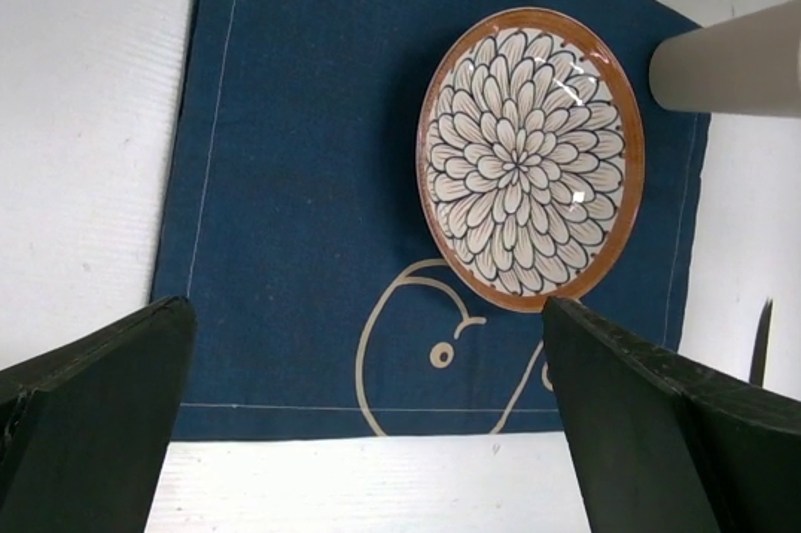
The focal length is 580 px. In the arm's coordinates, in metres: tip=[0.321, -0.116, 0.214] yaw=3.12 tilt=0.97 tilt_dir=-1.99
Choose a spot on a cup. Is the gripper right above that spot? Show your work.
Cup: pixel (751, 64)
Going straight down, the gripper lands at: (203, 266)
Error right in the picture ~ 0.362 m
Error up in the picture ~ 0.137 m
Picture right, in the arm's axes = (cos(yaw), sin(yaw)) = (cos(3.12), sin(3.12)) = (-1.000, 0.022)
Picture up, in the arm's axes = (-sin(yaw), cos(yaw)) = (-0.022, -1.000)
Move = error right * picture right + error up * picture up = 0.362 * (-1.000, 0.022) + 0.137 * (-0.022, -1.000) = (-0.365, -0.129) m
Target = tip + move = (0.321, -0.116) + (-0.365, -0.129) = (-0.044, -0.245) m
Distance to move = sqrt((-0.365)**2 + (-0.129)**2) = 0.387 m
Lined up (within 0.02 m)? 0.387 >= 0.02, so no
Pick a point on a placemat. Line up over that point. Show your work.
Placemat: pixel (341, 332)
Going straight down, the gripper lands at: (203, 266)
Error right in the picture ~ 0.085 m
Error up in the picture ~ -0.045 m
Picture right, in the arm's axes = (cos(yaw), sin(yaw)) = (cos(3.12), sin(3.12)) = (-1.000, 0.022)
Picture up, in the arm's axes = (-sin(yaw), cos(yaw)) = (-0.022, -1.000)
Move = error right * picture right + error up * picture up = 0.085 * (-1.000, 0.022) + (-0.045) * (-0.022, -1.000) = (-0.084, 0.047) m
Target = tip + move = (0.321, -0.116) + (-0.084, 0.047) = (0.237, -0.069) m
Distance to move = sqrt((-0.084)**2 + 0.047**2) = 0.096 m
Already lined up (within 0.02 m)? 0.096 >= 0.02, so no
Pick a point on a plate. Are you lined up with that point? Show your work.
Plate: pixel (529, 146)
Going straight down, the gripper lands at: (203, 266)
Error right in the picture ~ 0.230 m
Error up in the picture ~ 0.080 m
Picture right, in the arm's axes = (cos(yaw), sin(yaw)) = (cos(3.12), sin(3.12)) = (-1.000, 0.022)
Picture up, in the arm's axes = (-sin(yaw), cos(yaw)) = (-0.022, -1.000)
Move = error right * picture right + error up * picture up = 0.230 * (-1.000, 0.022) + 0.080 * (-0.022, -1.000) = (-0.232, -0.075) m
Target = tip + move = (0.321, -0.116) + (-0.232, -0.075) = (0.089, -0.191) m
Distance to move = sqrt((-0.232)**2 + (-0.075)**2) = 0.244 m
Lined up (within 0.02 m)? 0.244 >= 0.02, so no
